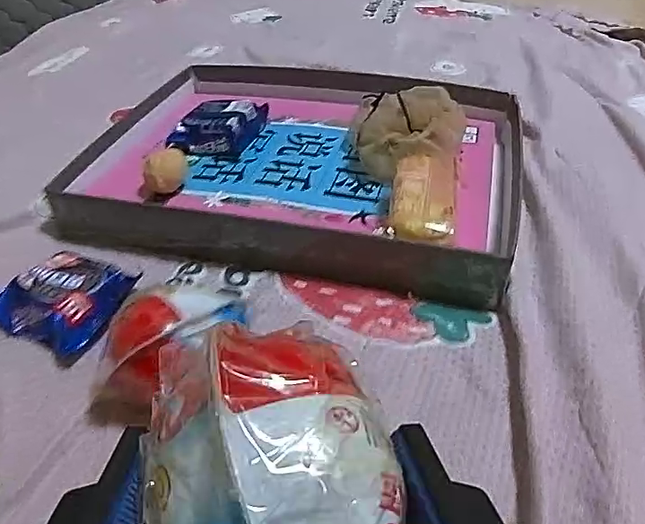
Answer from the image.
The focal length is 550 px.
What distance separates the surface at (499,109) from the camera in millimeters? No need to be exact. Just the number.
Answer: 444
Guess how far the surface at (19,472) is from the lens. Give it in millimeters. No need to be exact. Just the number.
Answer: 199
Would the surface at (104,65) be farther from the viewpoint than the surface at (263,201)? (Y/N)
Answer: Y
Estimate how far from the lens the surface at (536,263) is. Give it in millimeters. No need to be exact. Just the number.
Answer: 305
Could you figure out which of the surface at (352,478) and the surface at (86,152) is farther away?
Answer: surface at (86,152)
Length of the straight line joining the surface at (86,152) and the surface at (104,65) in millimeters? No need to be exact. Just the number.
Answer: 270
